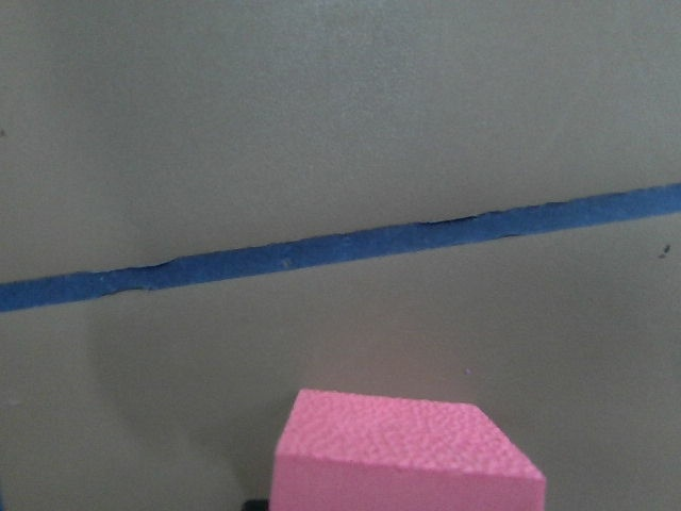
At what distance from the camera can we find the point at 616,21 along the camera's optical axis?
17.3 centimetres

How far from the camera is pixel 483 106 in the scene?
0.173 m

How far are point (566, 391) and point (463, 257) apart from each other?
5.9 cm

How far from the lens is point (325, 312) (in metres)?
0.172

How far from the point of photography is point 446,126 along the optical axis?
6.80 inches

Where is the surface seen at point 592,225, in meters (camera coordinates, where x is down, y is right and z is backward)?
(-0.010, 0.088, -0.172)

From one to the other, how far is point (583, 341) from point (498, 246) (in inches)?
1.74

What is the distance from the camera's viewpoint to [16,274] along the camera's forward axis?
0.172 m

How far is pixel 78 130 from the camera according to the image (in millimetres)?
173

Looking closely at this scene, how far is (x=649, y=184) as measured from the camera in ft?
0.564

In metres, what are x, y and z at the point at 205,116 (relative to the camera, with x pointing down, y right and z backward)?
(-0.048, -0.048, -0.173)

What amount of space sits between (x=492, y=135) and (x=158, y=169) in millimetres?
118

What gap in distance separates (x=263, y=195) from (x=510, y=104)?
0.093 m

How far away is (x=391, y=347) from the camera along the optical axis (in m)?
0.171

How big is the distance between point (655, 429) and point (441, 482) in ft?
0.340

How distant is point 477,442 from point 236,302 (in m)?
0.090

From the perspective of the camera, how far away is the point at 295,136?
6.81 inches

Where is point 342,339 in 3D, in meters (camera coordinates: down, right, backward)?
(0.030, 0.000, -0.171)
